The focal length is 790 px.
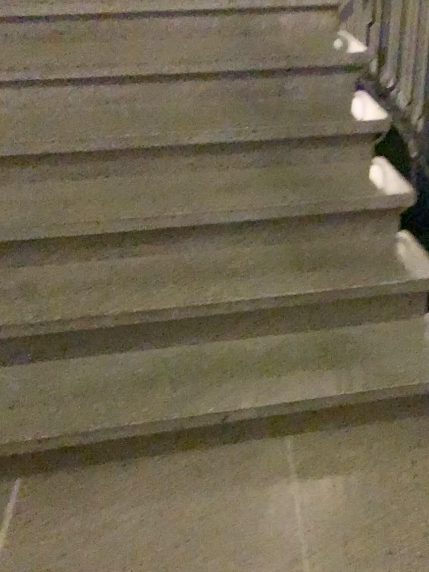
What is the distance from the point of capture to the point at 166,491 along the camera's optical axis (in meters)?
2.04

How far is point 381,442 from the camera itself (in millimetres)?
2178

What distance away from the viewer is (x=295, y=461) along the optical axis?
2.12m

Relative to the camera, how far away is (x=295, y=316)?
2.44 m

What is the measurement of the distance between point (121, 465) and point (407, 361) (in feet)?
2.86

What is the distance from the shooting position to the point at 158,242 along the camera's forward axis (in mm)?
2543

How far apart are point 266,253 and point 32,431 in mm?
892

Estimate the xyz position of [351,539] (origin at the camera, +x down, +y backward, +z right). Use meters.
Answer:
(0.61, -1.86, 0.33)

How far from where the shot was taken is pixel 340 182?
8.62 ft

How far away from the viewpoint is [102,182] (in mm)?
2598

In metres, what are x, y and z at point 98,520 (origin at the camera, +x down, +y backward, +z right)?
(0.58, -1.96, -0.29)

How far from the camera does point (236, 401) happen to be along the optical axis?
2132 mm

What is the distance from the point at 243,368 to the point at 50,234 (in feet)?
2.48

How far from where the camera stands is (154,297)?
2.38m

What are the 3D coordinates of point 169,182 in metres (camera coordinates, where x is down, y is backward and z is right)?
(-0.34, -2.61, -0.14)
